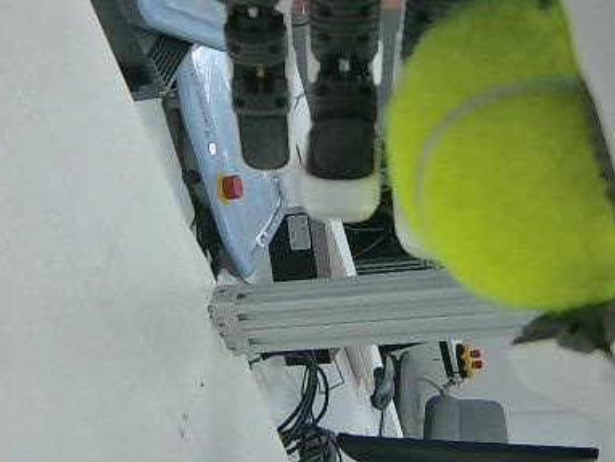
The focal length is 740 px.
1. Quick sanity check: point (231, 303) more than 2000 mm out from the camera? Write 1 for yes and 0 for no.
0
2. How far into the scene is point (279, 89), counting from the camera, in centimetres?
That's 19.7 cm.
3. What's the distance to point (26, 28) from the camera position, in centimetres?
48.0 cm.
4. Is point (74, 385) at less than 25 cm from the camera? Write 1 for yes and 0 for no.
0
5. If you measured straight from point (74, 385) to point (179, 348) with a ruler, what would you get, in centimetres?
It's about 15.7 cm.
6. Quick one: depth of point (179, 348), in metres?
0.653 m from the camera.
